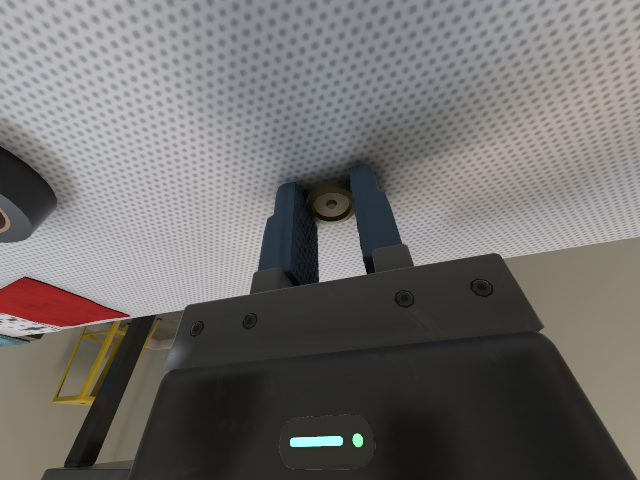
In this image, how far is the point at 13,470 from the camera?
61.63 inches

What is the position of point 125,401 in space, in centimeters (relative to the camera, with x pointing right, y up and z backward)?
(-184.3, -153.1, -227.6)

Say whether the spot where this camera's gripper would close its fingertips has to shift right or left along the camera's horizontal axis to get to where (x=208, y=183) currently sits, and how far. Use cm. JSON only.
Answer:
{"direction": "left", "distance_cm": 6.1}

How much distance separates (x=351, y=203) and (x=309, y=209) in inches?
0.88

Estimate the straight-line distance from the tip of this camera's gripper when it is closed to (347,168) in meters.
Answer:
0.021

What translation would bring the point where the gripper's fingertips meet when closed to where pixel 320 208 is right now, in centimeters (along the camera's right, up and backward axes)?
(-0.6, -0.3, -0.2)

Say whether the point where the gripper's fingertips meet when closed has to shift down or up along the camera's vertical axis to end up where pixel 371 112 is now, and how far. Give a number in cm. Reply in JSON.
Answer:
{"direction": "up", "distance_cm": 3.0}

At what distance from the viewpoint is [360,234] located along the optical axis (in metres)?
0.086

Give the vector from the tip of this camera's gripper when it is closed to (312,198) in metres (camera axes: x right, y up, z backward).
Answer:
(-0.010, 0.000, 0.007)

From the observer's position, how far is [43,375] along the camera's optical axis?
1.783 m

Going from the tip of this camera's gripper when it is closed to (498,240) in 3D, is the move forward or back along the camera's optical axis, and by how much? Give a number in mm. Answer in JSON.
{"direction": "forward", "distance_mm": 33}

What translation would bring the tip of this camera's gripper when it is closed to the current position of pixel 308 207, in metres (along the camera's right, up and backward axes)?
(-0.012, -0.003, 0.003)

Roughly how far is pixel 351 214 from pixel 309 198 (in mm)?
25

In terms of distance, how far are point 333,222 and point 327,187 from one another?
25 millimetres

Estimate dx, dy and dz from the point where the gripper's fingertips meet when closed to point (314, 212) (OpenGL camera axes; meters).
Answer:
(-0.009, -0.006, -0.001)

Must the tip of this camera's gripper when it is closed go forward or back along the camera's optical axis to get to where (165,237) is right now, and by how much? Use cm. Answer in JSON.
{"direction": "forward", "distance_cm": 2.1}

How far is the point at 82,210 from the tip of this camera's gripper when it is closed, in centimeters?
13.6

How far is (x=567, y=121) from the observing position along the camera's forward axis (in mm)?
100

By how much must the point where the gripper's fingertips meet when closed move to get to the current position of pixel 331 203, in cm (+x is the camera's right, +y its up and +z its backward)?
(0.0, -0.1, 0.3)

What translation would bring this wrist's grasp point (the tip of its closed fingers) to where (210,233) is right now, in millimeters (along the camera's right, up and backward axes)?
(-74, -17, -19)
